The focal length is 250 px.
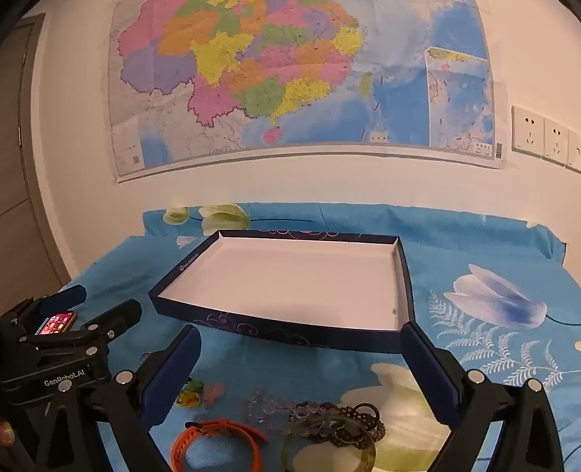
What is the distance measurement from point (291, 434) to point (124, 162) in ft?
2.337

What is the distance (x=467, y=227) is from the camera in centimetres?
35.5

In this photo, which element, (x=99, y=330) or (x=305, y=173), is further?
(x=305, y=173)

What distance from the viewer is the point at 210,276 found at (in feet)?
1.096

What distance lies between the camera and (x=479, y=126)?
0.299m

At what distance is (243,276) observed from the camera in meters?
0.327

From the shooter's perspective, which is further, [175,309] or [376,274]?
[376,274]

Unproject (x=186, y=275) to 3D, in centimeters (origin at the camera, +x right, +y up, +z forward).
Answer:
(-15.0, -5.4, 32.5)

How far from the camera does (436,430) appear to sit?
111 millimetres

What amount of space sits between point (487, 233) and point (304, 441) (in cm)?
44.1

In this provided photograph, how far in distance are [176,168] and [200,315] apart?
1.309 ft

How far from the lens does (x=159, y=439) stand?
12.2 cm

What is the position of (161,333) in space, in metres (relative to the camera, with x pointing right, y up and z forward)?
(-0.150, -0.108, 0.237)

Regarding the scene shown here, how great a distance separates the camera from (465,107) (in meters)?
0.295

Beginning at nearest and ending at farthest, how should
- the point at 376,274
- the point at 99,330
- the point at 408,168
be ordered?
1. the point at 99,330
2. the point at 376,274
3. the point at 408,168

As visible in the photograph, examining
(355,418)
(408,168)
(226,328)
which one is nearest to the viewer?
(355,418)

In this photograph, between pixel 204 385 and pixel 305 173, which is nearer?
pixel 204 385

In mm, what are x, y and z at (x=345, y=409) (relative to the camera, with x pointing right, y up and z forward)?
(40, -127, 143)

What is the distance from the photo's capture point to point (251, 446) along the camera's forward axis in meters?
0.125

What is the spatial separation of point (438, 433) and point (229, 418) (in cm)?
16.1

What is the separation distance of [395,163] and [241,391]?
39.8 cm

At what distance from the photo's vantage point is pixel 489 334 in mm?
177

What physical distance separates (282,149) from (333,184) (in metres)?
0.113
